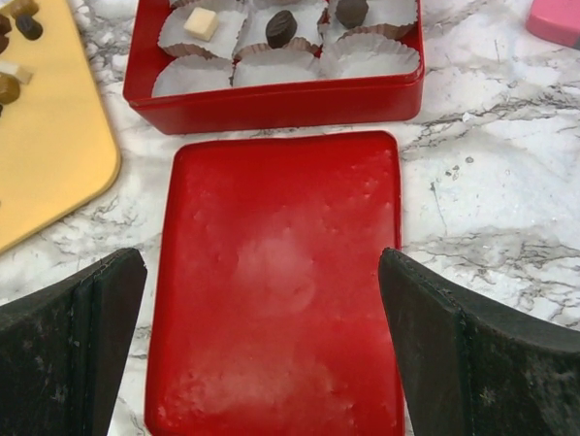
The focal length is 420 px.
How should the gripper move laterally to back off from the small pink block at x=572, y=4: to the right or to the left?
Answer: left
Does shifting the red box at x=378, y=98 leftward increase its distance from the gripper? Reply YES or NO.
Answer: NO
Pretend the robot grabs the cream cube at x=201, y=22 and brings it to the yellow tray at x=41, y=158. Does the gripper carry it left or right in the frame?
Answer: left
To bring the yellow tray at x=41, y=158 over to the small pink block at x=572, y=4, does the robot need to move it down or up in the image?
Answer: up
